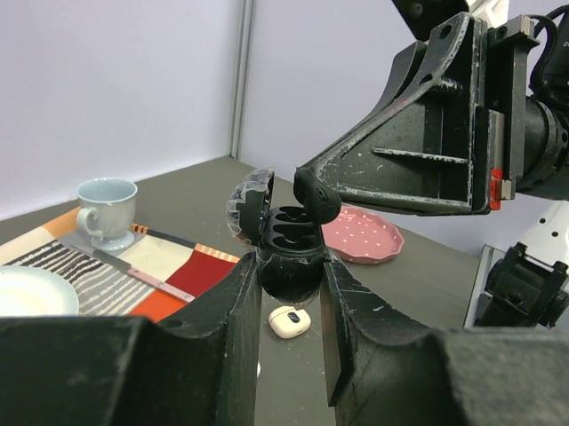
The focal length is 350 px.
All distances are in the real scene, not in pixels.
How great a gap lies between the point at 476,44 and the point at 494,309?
1.397 feet

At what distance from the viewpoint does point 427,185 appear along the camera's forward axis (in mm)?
175

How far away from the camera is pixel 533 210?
0.706 metres

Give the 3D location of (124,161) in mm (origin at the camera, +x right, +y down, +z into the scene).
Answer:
(-367, -115, 768)

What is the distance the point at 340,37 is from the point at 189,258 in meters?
0.605

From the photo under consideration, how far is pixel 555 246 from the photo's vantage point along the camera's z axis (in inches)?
16.63

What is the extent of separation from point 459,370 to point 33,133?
2.440 ft

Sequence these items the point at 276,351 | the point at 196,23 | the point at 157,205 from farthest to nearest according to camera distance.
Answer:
the point at 196,23 → the point at 157,205 → the point at 276,351

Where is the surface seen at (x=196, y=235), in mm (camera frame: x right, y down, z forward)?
(-167, 40, 632)

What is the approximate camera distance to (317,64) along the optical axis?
0.847m

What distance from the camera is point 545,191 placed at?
21.7 centimetres

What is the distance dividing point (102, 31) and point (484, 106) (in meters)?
0.691

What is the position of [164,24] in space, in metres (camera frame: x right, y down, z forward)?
(-0.264, -0.400, 0.725)

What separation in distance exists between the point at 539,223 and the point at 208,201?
0.587 m

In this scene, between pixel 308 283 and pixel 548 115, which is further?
pixel 548 115

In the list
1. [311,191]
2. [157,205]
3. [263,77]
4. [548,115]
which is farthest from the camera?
[263,77]

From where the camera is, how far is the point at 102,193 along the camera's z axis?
1.798ft

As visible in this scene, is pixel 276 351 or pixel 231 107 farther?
pixel 231 107

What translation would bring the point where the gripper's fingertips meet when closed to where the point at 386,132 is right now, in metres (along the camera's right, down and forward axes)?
(0.046, -0.058, 0.017)

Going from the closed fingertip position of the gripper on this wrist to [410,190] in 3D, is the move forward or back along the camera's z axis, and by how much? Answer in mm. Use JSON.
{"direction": "forward", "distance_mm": 21}

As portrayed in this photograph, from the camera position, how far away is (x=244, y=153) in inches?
41.68

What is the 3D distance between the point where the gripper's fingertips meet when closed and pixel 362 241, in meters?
0.560

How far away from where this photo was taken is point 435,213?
169 millimetres

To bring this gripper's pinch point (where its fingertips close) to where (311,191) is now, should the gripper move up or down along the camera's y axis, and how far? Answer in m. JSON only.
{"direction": "up", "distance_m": 0.028}

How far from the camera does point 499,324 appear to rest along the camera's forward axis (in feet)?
1.563

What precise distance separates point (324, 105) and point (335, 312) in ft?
2.765
